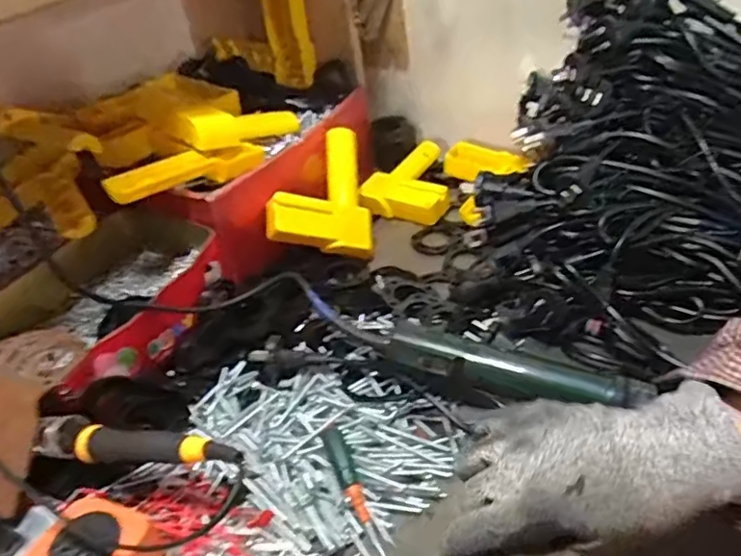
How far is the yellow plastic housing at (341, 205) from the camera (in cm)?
64.0
